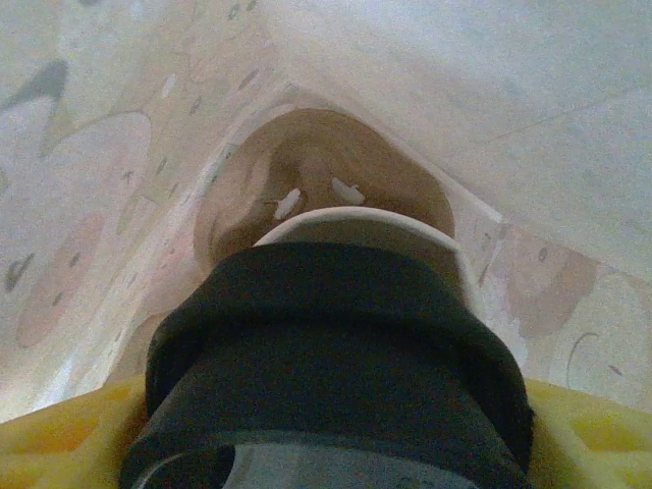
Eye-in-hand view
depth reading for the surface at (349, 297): 7 centimeters
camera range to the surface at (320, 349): 6 centimeters
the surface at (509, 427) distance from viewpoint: 7 centimeters
